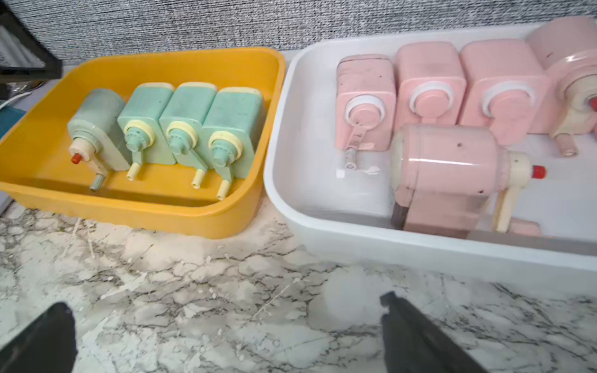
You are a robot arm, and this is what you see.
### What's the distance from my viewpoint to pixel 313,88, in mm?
About 412 mm.

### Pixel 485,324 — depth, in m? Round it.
About 0.28 m.

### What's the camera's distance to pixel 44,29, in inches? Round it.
About 23 in.

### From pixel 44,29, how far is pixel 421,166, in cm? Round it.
About 81 cm.

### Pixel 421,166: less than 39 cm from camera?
Yes.

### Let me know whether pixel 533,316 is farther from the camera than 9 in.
Yes.

